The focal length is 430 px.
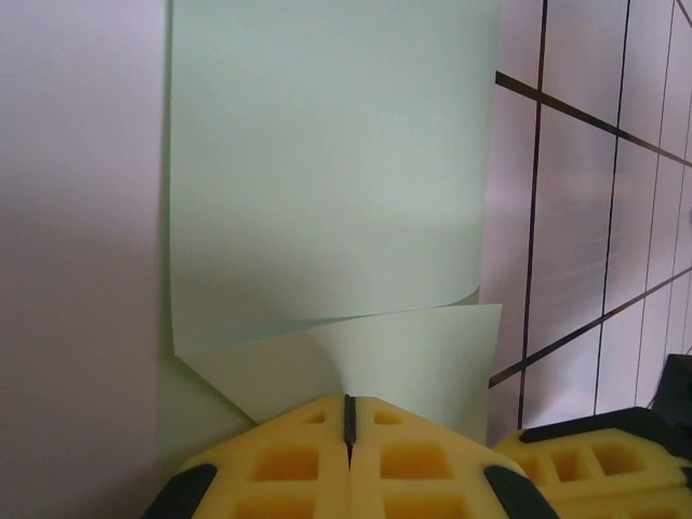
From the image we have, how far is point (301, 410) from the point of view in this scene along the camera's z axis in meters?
0.08

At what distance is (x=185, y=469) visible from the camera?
6.4 cm

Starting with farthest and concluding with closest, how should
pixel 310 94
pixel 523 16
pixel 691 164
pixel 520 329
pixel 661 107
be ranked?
1. pixel 691 164
2. pixel 661 107
3. pixel 520 329
4. pixel 523 16
5. pixel 310 94

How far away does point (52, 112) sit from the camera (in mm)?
55

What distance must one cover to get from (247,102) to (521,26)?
0.11 metres

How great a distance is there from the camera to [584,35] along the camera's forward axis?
178 mm

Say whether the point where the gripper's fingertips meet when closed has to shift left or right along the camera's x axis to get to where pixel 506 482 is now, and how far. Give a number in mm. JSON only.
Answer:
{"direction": "right", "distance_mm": 22}

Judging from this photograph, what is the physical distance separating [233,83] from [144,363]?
4.8 cm

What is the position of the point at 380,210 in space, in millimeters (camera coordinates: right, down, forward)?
(8, -12, 100)

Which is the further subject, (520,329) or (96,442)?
(520,329)

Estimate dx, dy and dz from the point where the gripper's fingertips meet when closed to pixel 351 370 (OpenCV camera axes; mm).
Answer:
(0, -9, 5)

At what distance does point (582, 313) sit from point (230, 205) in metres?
0.20

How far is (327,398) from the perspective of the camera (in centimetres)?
8.9

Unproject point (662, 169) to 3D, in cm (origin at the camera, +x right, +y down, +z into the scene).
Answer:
(22.8, -6.6, 30.3)

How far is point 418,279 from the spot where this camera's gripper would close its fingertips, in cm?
4.0

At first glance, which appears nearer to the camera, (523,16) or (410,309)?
(410,309)

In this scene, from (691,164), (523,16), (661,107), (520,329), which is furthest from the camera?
(691,164)

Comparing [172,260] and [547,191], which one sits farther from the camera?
[547,191]

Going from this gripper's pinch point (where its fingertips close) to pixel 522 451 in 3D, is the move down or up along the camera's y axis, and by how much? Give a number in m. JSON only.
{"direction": "down", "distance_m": 0.021}

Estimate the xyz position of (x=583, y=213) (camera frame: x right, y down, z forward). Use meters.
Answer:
(0.111, -0.023, 0.197)

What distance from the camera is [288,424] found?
77mm

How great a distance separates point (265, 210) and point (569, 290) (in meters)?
0.17

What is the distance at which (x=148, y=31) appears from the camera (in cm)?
6.2

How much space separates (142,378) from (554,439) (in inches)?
4.48

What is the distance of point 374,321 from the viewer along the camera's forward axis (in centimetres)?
10.2

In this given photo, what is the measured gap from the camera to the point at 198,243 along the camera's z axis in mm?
71
